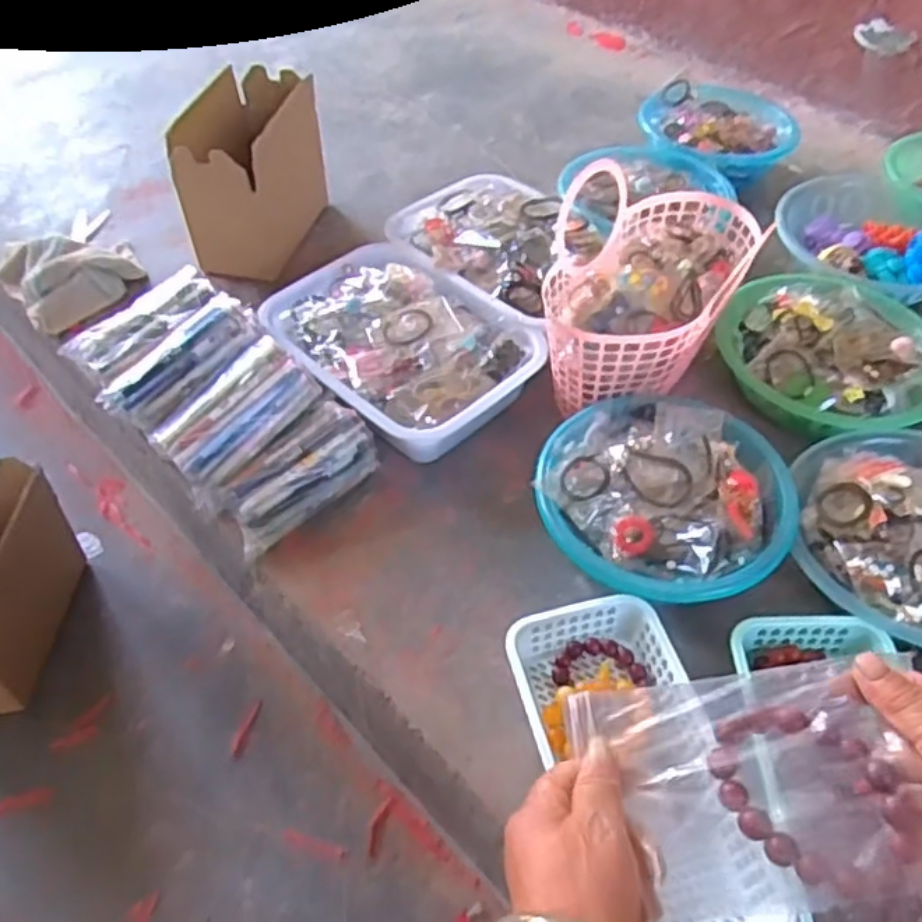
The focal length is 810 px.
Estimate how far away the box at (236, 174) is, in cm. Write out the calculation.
Endpoints: (254, 65), (254, 281)
Real span: about 27.5 cm
Span in pixels = 281 - 65 = 216 px
Distance from the camera = focal length * real span / span in pixels = 810 * 27.5 / 216 = 103.1 cm
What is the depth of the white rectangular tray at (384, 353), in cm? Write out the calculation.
Endpoints: (322, 267), (496, 417)
Real span: about 25.3 cm
Span in pixels = sqrt((496 - 322)^2 + (417 - 267)^2) = 230 px
Distance from the camera = focal length * real span / span in pixels = 810 * 25.3 / 230 = 89.1 cm
